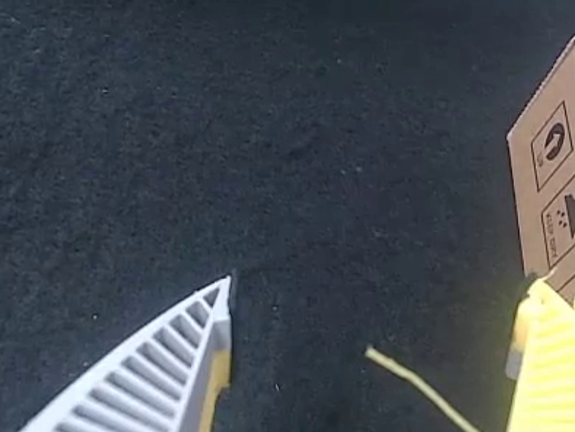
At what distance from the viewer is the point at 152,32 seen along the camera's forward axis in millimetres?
264

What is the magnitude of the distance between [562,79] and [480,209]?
5.3 cm

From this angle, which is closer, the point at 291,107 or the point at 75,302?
the point at 75,302

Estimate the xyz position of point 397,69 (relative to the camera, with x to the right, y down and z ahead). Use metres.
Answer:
(0.047, -0.062, 0.279)

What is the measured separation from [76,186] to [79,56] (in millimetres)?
61

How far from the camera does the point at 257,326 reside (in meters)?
0.20

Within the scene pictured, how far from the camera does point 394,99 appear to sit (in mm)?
268

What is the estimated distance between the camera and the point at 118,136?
0.23 meters

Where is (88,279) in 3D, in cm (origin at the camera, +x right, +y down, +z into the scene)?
(-5.8, 1.9, 19.8)

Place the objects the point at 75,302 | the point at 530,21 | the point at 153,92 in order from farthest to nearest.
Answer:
the point at 530,21 → the point at 153,92 → the point at 75,302

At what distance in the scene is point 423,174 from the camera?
0.25m

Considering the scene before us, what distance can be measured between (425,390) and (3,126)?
160mm

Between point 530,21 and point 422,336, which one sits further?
point 530,21

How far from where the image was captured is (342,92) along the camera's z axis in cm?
26.4

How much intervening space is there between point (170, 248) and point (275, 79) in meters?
0.09

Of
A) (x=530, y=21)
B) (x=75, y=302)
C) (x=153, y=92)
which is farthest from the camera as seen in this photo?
(x=530, y=21)

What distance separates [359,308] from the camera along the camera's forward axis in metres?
0.21

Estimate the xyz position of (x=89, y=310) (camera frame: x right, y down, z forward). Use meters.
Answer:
(-0.056, 0.027, 0.192)

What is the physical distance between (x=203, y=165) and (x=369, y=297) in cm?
7.3

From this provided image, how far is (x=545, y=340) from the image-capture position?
11.2 centimetres

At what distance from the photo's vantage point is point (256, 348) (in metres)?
0.19

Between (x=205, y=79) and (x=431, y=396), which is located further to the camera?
(x=205, y=79)

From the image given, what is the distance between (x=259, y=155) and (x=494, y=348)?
0.336 ft
